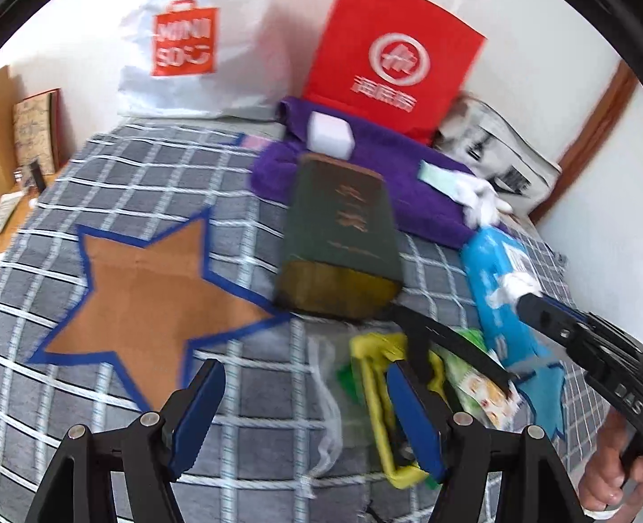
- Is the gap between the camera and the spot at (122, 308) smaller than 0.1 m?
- nope
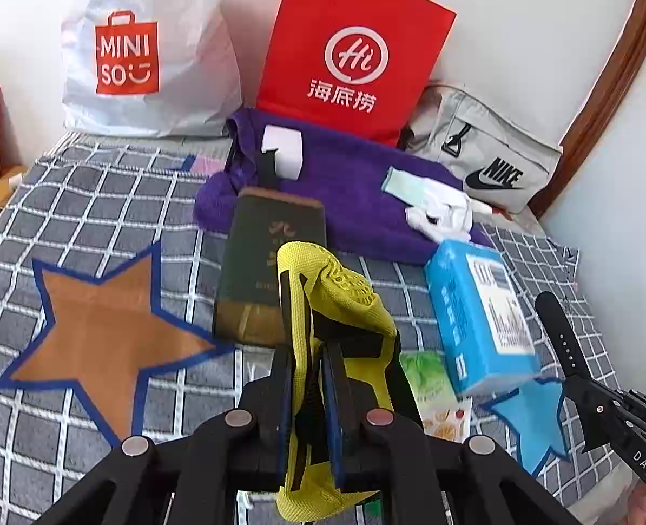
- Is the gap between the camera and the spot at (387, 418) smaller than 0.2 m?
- yep
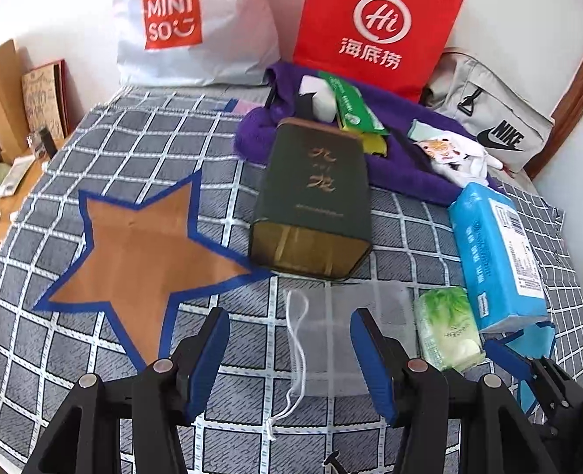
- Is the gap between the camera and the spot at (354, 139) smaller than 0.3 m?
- yep
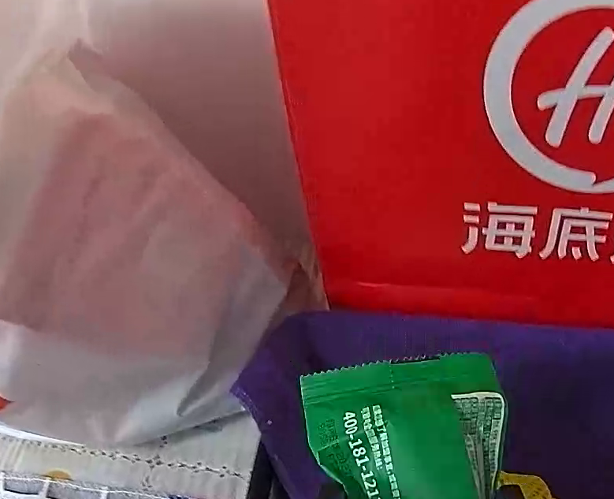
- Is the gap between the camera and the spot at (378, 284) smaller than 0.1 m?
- nope
